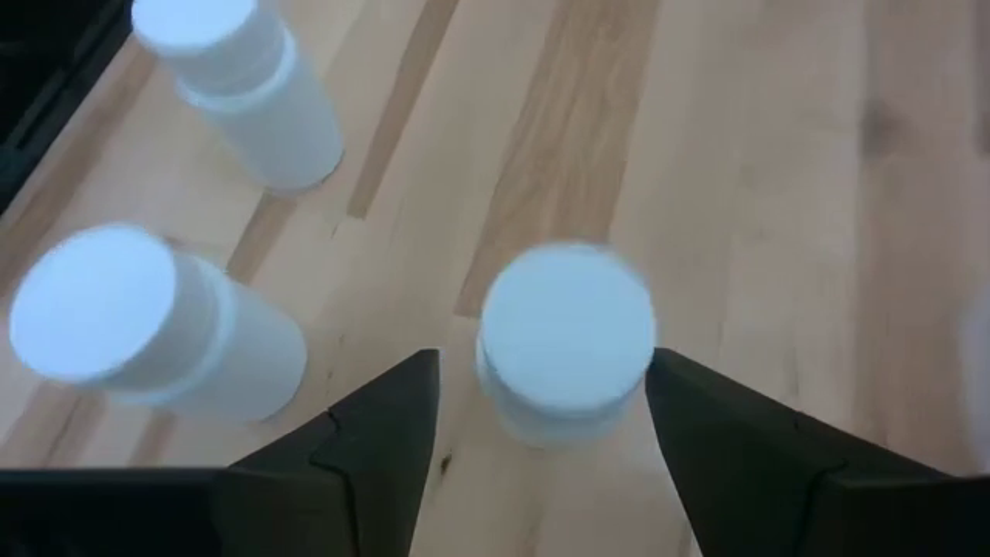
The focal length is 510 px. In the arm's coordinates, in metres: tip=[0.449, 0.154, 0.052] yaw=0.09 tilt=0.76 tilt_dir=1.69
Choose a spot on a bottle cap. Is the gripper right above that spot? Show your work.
Bottle cap: at (115, 300)
Where the gripper would land: (544, 367)
Offset right in the image ≈ -0.091 m
Offset up in the image ≈ 0.011 m
Image right, in the arm's axes = (cos(yaw), sin(yaw)) = (cos(0.09), sin(0.09)) = (0.996, 0.090)
Image up, in the arm's axes = (-sin(yaw), cos(yaw)) = (-0.090, 0.996)
Move = offset right × image right + offset up × image up = -0.091 × (0.996, 0.090) + 0.011 × (-0.090, 0.996) = (-0.092, 0.003) m
Target = tip + move = (0.449, 0.154) + (-0.092, 0.003) = (0.357, 0.157) m
Length of the move = √((-0.092)² + 0.003²) = 0.092 m
Lined up (within 0.02 m)? 0.092 ≥ 0.02, so no
